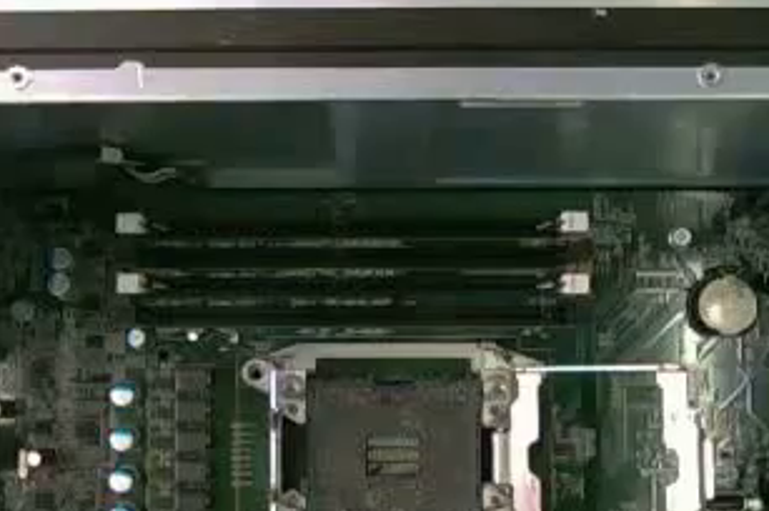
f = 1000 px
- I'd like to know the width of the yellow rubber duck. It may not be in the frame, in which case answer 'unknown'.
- unknown
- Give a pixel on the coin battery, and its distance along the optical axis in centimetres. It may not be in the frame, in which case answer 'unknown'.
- (725, 304), 33.5 cm
